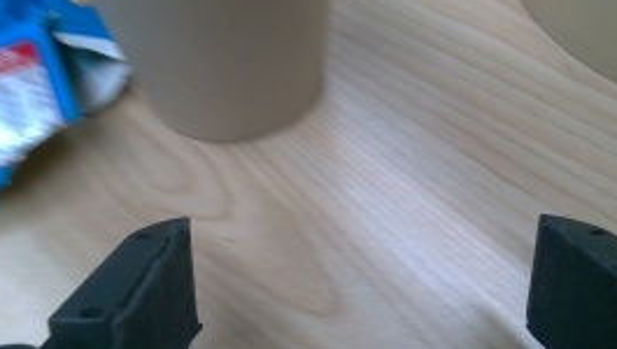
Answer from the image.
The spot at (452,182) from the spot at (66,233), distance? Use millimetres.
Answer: My estimate is 97 mm.
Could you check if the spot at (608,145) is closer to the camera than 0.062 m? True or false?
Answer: false
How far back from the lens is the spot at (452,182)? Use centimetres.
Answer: Maybe 13.0 cm.
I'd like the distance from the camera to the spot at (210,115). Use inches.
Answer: 5.1 in or so.
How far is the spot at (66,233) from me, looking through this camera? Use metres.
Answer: 0.124 m, roughly.
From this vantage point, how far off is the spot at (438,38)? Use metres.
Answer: 0.161 m.
